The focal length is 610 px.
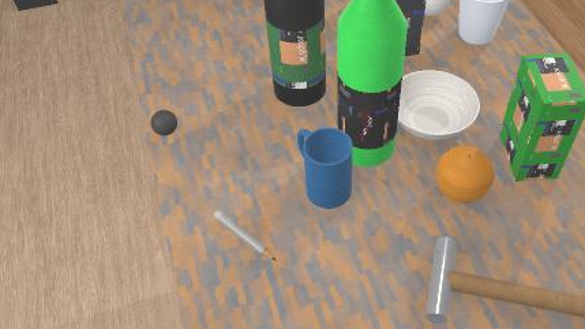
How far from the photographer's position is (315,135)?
83.3cm

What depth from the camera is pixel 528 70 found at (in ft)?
2.586

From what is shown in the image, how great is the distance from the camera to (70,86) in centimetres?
223.5

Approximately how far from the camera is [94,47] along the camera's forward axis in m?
2.367

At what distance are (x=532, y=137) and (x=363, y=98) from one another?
0.235 metres

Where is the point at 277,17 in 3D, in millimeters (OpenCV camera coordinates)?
(-20, -209, 863)

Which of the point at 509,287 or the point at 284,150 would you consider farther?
the point at 284,150

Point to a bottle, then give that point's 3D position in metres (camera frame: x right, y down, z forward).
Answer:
(371, 67), at (0.100, -0.121, 0.754)

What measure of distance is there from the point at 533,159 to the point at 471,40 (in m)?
0.316

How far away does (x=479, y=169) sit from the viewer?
80.4 centimetres

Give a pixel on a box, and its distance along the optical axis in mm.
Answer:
[543, 116], 765 mm

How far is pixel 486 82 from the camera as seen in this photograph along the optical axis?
1.006 metres

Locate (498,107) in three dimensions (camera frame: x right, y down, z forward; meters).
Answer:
(0.337, -0.093, 0.969)

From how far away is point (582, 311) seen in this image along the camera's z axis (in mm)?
722

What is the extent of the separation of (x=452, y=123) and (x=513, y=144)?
0.110 metres

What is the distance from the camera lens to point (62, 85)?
2.242 m

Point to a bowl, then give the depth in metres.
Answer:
(437, 104), 0.974 metres

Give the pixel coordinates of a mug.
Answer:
(326,178)

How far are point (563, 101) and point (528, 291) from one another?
243 mm
